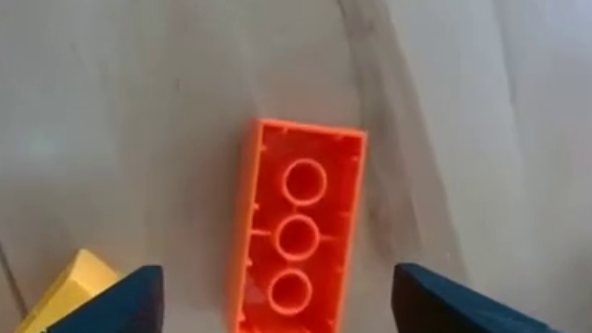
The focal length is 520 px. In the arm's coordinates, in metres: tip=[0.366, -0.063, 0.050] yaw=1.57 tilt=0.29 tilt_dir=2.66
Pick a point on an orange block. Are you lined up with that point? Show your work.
Orange block: at (296, 234)
Where the gripper would land: (258, 255)
Error right in the image ≈ 0.011 m
Error up in the image ≈ 0.006 m
Image right, in the arm's axes = (cos(yaw), sin(yaw)) = (cos(1.57), sin(1.57)) = (0.001, 1.000)
Image up, in the arm's axes = (-sin(yaw), cos(yaw)) = (-1.000, 0.001)
Move = error right × image right + error up × image up = 0.011 × (0.001, 1.000) + 0.006 × (-1.000, 0.001) = (-0.006, 0.011) m
Target = tip + move = (0.366, -0.063) + (-0.006, 0.011) = (0.360, -0.052) m
Length of the move = √((-0.006)² + 0.011²) = 0.013 m
Lined up (within 0.02 m)? 0.013 < 0.02, so yes
